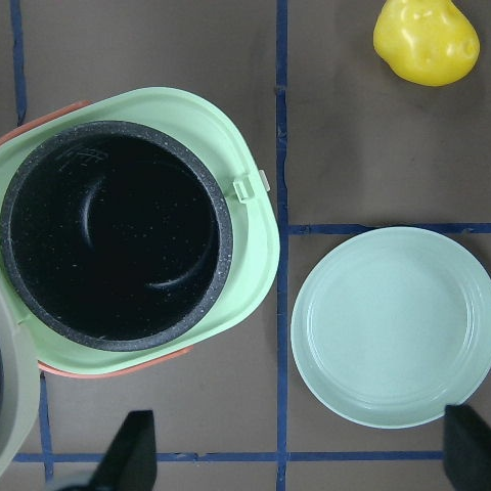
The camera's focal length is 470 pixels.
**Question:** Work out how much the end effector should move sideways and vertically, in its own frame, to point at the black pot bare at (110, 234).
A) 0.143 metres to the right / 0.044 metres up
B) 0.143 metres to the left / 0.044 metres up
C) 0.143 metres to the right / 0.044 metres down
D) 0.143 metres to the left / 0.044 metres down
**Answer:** B

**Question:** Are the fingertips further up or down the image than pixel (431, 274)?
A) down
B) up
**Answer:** A

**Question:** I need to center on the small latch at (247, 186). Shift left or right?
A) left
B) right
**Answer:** A

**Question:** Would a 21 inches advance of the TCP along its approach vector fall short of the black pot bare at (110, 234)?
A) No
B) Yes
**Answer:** A

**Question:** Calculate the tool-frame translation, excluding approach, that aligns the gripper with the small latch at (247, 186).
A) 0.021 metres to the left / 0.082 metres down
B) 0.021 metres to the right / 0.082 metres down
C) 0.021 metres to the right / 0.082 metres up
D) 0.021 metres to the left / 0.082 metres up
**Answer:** D

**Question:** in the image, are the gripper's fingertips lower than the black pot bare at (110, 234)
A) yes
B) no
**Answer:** A

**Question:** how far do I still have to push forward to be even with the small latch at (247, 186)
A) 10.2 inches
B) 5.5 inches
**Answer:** B

